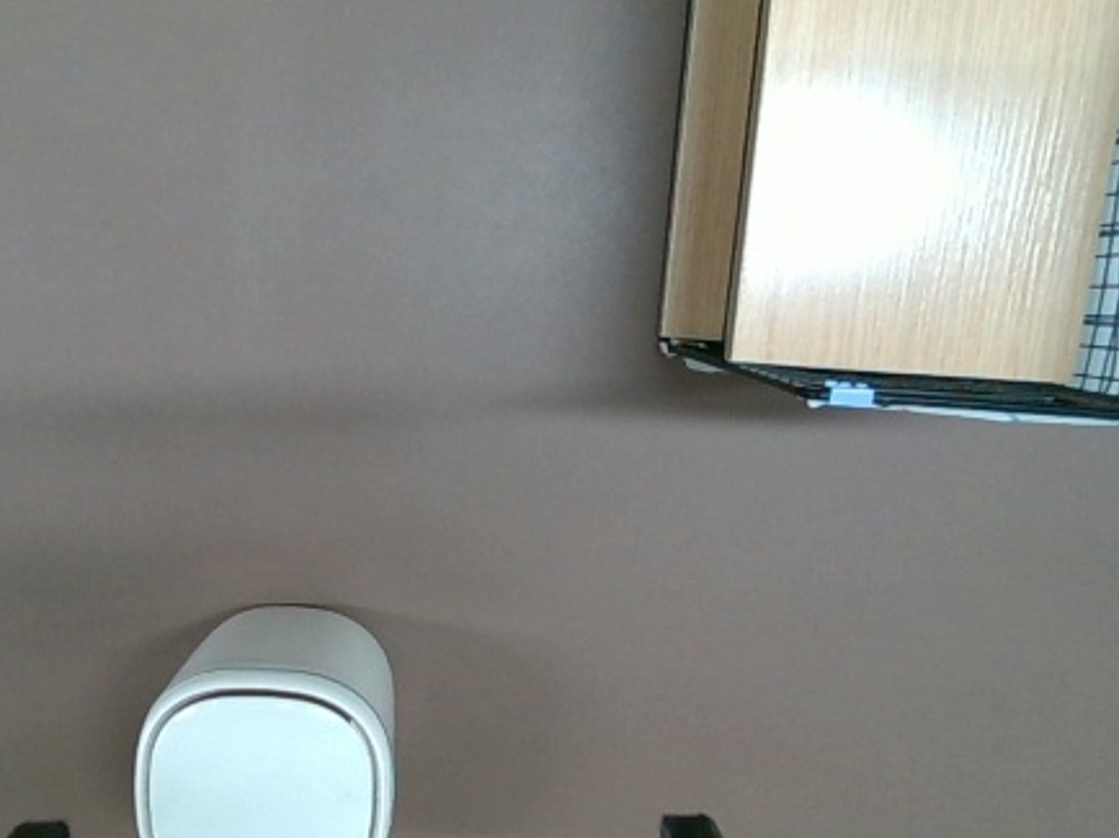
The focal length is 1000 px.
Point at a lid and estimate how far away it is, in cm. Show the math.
Location: (264, 782)
Opposite edges: (148, 800), (377, 800)
Apparent size = 377 - 148 = 229 px
Actual size ≈ 11.9 cm
Distance from the camera = focal length × actual size / apparent size = 1000 × 11.9 / 229 = 52.0 cm
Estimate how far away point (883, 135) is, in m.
0.421
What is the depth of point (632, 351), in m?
0.589
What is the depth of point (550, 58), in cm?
55.8
